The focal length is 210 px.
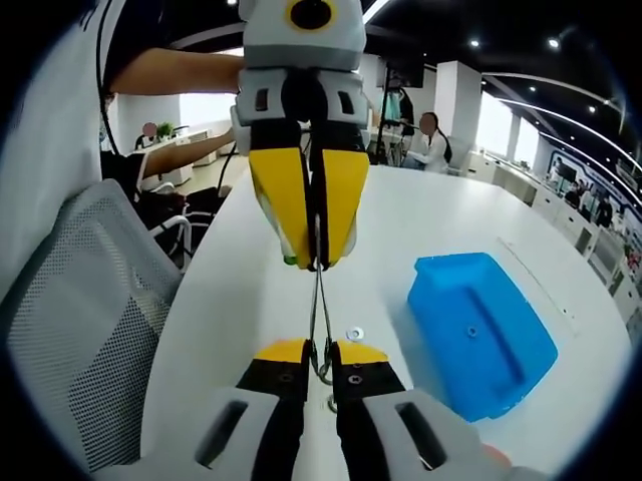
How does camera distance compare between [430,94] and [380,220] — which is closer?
[380,220]

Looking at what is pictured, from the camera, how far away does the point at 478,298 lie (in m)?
0.21

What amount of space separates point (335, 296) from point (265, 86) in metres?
0.20

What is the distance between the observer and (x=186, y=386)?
0.12 meters

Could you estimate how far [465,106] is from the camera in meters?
2.61

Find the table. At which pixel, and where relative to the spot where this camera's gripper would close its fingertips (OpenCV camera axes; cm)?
(241, 302), offset (-8.9, -0.2, 8.0)

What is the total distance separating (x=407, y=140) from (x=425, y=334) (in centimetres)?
231.6

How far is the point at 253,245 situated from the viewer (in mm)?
287

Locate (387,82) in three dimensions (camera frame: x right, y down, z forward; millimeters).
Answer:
(554, -1383, 1347)

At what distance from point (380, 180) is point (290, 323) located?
47.5 centimetres

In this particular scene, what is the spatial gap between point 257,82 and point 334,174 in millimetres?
80

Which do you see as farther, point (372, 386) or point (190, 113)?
point (190, 113)

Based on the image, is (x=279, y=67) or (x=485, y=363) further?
(x=485, y=363)

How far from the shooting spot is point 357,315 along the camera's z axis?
0.660 ft

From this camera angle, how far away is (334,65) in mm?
102

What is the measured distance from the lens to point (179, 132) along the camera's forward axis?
290.2cm

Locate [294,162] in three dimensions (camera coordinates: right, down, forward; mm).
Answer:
(-11, -33, 80)

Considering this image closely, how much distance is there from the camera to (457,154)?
1799 mm
